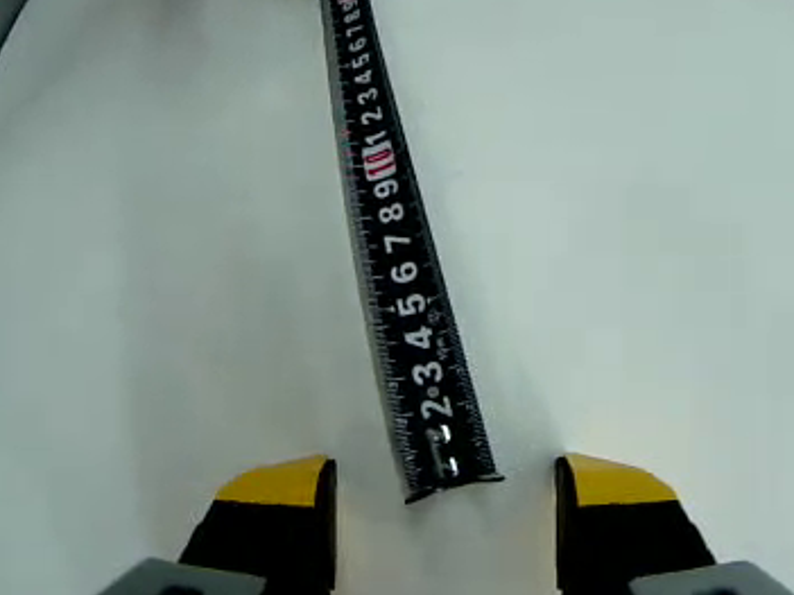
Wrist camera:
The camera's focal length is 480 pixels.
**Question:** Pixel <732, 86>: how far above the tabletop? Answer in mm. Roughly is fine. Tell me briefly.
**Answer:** Relative to the tabletop, the height of pixel <732, 86> is 0 millimetres.

